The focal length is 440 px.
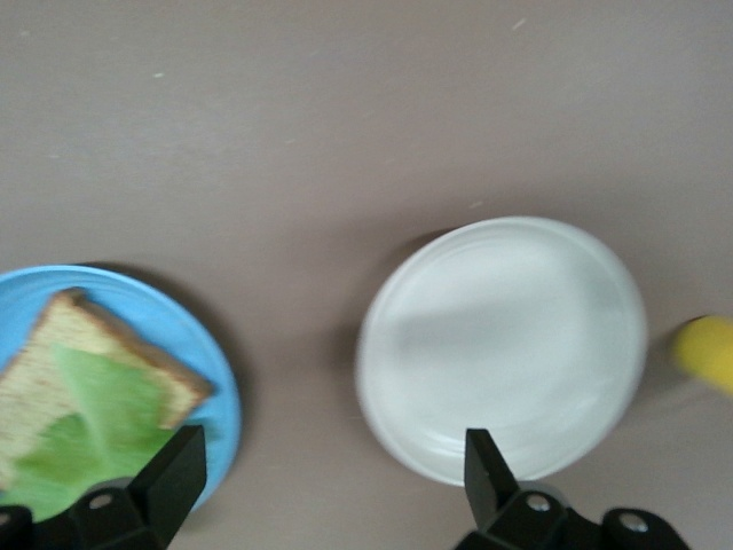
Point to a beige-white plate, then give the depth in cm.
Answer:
(504, 344), 31.4 cm

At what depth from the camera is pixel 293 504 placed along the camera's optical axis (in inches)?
13.39

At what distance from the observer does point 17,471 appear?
28.3 centimetres

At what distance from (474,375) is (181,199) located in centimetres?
23.2

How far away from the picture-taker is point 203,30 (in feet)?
0.86

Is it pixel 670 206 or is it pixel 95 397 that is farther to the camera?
pixel 670 206

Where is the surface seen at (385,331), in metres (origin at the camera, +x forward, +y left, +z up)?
(0.288, -0.010, -0.035)

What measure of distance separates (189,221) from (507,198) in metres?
0.21

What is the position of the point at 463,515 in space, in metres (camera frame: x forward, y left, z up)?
(0.352, -0.075, -0.191)

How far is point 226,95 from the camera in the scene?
10.68 inches

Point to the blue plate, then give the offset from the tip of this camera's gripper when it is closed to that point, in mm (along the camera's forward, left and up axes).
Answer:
(214,367), offset (130, 92, 0)

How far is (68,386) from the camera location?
277mm

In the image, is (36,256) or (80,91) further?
(36,256)

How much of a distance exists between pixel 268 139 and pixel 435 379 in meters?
0.20

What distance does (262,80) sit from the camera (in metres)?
0.27

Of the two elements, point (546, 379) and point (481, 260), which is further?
point (546, 379)

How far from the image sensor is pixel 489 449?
5.15 inches

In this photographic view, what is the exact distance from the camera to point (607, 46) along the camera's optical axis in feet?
0.91

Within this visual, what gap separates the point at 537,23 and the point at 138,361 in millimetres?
327
